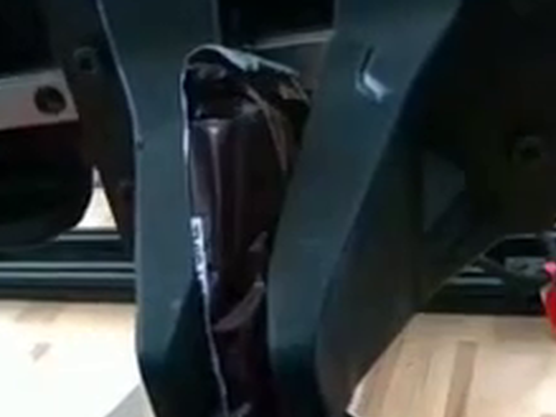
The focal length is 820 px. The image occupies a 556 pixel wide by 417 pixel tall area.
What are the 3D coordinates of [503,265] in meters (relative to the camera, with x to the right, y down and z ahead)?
(0.129, 0.034, 0.493)

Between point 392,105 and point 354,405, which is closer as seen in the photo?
point 392,105

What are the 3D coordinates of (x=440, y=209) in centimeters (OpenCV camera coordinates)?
(2.4, 0.0, 12.6)

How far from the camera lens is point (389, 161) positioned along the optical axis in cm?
9.9

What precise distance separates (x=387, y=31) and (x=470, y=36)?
1.8cm

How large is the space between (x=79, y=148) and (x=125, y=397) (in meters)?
0.177

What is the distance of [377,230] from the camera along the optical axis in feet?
0.317

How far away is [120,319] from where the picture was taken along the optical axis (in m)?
0.530

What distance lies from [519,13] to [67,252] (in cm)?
52.2

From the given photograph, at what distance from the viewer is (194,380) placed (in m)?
0.087

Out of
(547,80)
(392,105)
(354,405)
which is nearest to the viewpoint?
(392,105)

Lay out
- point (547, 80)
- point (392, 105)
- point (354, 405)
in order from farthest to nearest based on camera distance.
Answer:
point (354, 405), point (547, 80), point (392, 105)

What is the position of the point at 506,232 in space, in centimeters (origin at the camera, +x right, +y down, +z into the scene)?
(3.7, 0.4, 14.1)

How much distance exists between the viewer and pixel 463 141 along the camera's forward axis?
134 mm

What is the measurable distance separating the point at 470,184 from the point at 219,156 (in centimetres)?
6.0

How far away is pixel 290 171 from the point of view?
9.7 cm

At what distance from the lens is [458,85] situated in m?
0.129

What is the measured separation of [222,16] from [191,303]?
2.08 inches

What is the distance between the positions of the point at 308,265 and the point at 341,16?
0.143 ft

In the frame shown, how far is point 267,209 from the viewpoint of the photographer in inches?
3.57

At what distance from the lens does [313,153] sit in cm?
9.8
